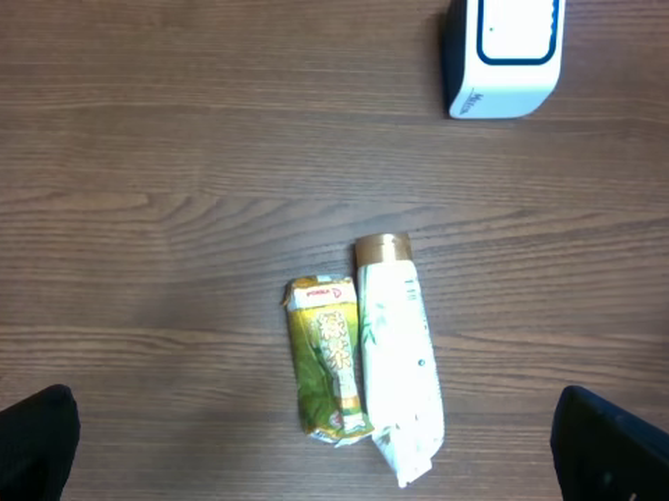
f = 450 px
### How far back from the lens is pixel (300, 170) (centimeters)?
43.0

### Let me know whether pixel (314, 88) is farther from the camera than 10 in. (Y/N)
Y

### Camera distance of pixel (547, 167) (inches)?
18.3

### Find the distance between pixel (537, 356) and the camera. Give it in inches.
17.1

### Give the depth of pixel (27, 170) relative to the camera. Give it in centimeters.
39.6

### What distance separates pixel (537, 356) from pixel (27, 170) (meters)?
0.503

